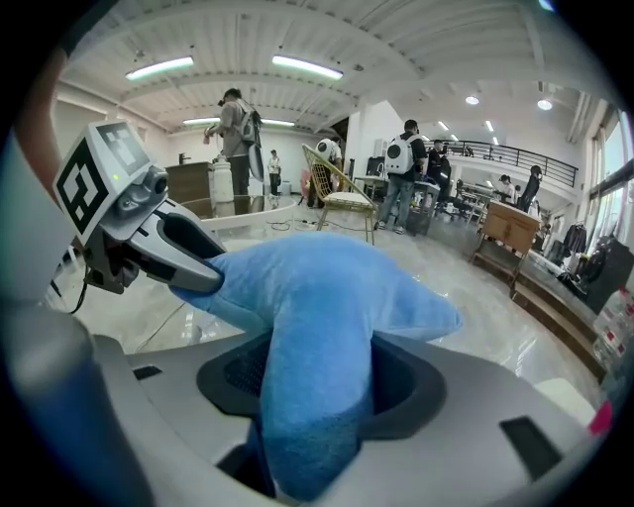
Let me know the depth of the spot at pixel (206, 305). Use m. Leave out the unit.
0.13
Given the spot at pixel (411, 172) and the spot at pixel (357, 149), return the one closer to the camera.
spot at pixel (411, 172)
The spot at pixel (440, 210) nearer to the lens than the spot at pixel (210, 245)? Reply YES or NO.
NO
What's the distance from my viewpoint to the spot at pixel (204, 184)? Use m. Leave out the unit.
1.20
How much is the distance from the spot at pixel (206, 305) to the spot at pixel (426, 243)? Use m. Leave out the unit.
2.33
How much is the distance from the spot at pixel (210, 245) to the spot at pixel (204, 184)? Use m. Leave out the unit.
1.61
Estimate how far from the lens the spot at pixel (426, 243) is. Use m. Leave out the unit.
1.83
